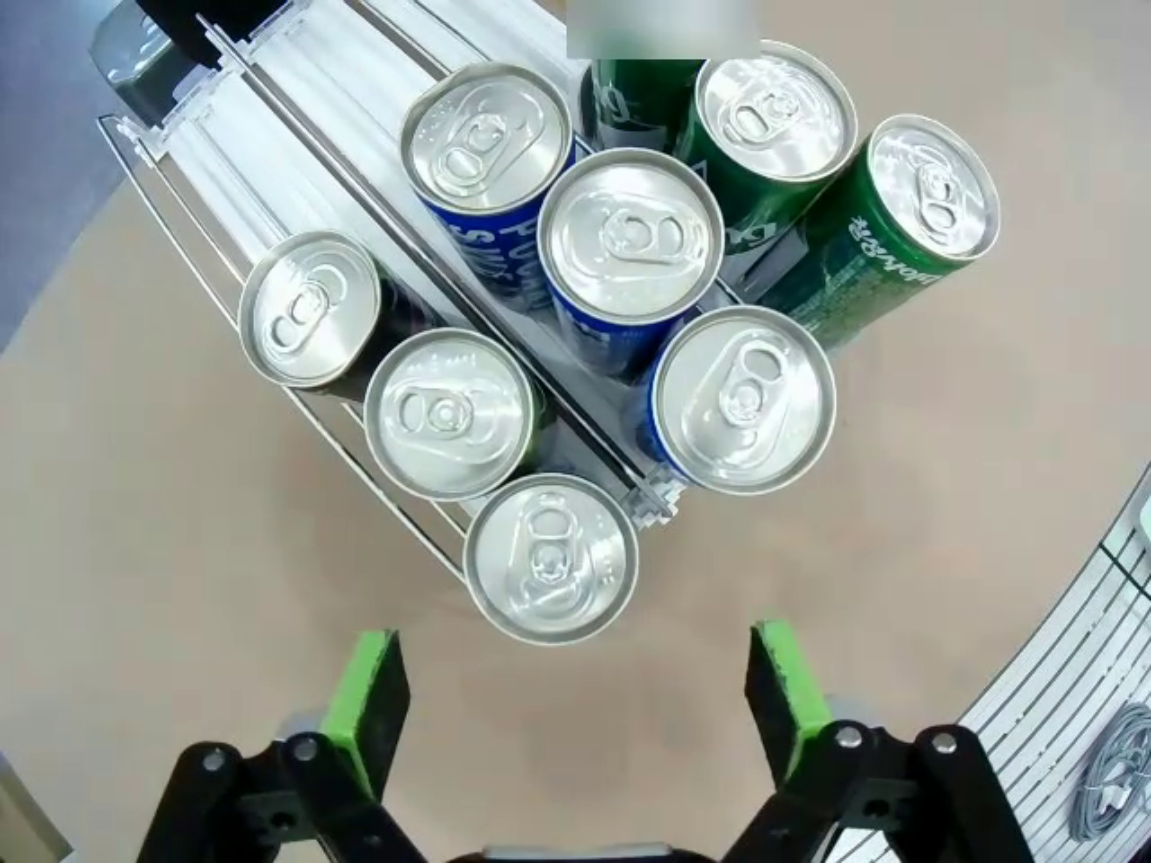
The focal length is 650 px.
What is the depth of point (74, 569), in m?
0.320
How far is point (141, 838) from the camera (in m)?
0.318
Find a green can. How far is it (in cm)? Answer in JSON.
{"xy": [768, 133], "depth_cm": 17.2}
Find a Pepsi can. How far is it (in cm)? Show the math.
Pixel: (630, 223)
Opposite edges: (549, 194), (688, 308)
Span in the image = √((688 − 549)² + (308 − 194)²) = 180 px
True span ≈ 5.0 cm
Depth = focal length × true span ÷ span in the image = 650 × 5.0 ÷ 180 = 18.1 cm
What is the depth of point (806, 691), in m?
0.113
